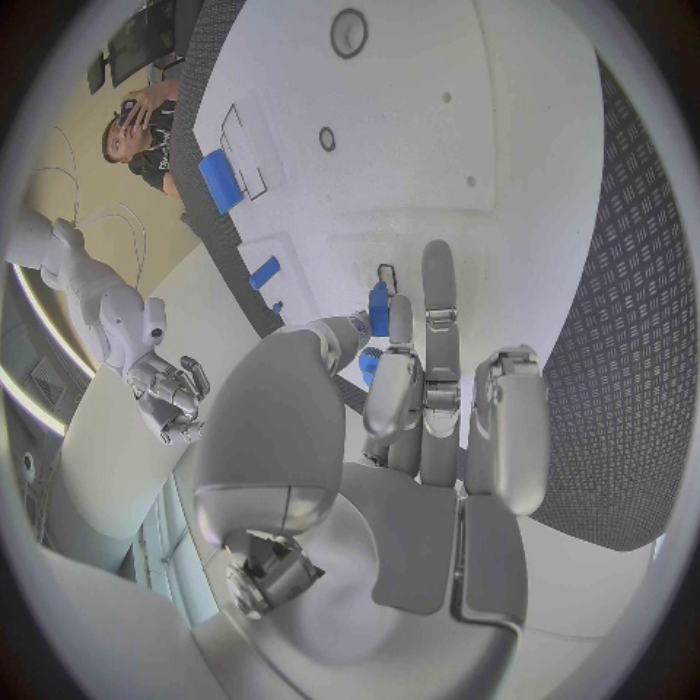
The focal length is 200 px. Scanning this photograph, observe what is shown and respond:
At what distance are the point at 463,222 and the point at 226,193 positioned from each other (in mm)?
234

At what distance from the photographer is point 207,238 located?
15.83 inches

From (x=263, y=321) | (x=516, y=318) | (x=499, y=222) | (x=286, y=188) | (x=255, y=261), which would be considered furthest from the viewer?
(x=263, y=321)

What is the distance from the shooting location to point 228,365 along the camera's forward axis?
1.218 metres

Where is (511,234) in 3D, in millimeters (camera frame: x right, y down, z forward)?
(73, -44, 68)

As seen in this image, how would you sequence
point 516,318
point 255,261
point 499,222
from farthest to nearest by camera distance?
point 255,261 → point 516,318 → point 499,222

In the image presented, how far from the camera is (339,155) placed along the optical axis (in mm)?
93

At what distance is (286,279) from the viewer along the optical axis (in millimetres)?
224

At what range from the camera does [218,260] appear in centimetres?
45.8

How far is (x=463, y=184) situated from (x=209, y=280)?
1.434 m

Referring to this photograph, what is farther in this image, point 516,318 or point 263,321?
point 263,321

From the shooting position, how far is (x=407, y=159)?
0.246ft

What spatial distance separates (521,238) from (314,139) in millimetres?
123

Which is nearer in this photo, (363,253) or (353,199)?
(353,199)

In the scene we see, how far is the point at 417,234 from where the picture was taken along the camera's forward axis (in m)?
0.101

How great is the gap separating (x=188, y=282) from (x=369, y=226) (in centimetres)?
139.6

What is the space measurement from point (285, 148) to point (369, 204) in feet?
0.273

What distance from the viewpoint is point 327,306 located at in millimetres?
226

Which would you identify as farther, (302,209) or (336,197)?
(302,209)

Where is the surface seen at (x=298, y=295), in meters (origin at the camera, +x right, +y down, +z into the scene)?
(-0.067, -0.057, 0.231)

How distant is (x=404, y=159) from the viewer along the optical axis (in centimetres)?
7.6

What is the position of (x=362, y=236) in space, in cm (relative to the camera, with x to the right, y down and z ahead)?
(0.6, -6.4, 12.8)

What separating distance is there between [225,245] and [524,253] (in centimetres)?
48.0
